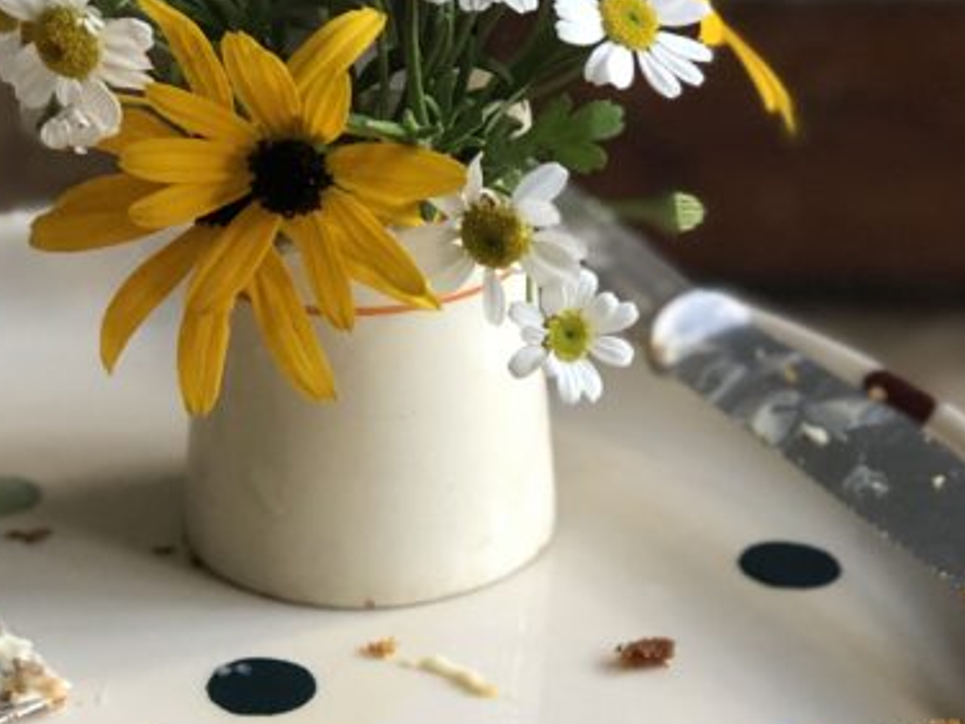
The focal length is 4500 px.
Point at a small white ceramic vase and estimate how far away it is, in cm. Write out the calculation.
Pixel: (375, 463)
Edges: (183, 509), (547, 422)
Span in the image = √((547 - 183)² + (509 - 422)²) = 374 px
True span ≈ 5.3 cm
Distance from the camera = focal length × true span / span in the image = 4500 × 5.3 / 374 = 63.8 cm
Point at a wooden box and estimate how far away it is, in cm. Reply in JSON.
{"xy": [904, 44], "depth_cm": 86.6}
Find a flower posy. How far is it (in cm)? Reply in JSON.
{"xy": [340, 57], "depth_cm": 58.3}
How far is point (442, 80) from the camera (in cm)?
60.7
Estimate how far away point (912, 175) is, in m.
0.887
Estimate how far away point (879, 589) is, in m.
0.660
